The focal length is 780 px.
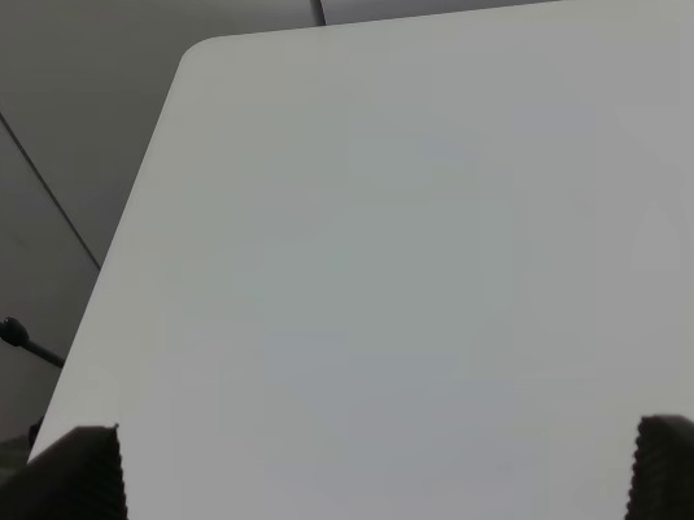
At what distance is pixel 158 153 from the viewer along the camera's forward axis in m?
0.604

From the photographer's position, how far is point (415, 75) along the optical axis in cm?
61.5

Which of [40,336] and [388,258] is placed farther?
[40,336]

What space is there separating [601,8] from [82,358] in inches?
18.59

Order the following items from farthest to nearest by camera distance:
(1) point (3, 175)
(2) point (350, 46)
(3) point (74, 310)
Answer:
(3) point (74, 310) → (1) point (3, 175) → (2) point (350, 46)

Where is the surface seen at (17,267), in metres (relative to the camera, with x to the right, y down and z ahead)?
(-0.444, 0.010, 1.074)

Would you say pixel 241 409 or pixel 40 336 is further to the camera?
pixel 40 336

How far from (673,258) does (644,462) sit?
1.209ft

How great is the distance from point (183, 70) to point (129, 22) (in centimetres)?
12.7

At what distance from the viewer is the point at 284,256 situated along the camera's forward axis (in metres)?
0.510

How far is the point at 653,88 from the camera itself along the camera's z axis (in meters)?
0.556

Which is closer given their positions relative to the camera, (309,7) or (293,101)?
(293,101)

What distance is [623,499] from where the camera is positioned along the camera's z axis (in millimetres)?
371

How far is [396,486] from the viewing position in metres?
0.391

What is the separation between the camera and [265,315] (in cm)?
48.0

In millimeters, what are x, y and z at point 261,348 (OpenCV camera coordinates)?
(-50, 52, 463)

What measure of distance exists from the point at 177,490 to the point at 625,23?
0.474m

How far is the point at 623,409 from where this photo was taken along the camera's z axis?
0.399 m

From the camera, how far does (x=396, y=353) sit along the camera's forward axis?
44.3 centimetres

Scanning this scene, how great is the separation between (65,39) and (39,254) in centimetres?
36.6

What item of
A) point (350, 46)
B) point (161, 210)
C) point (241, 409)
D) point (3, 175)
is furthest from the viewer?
point (3, 175)

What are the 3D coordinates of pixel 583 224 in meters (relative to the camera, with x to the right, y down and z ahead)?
(0.145, -0.021, 0.483)

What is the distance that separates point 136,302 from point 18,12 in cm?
41.7
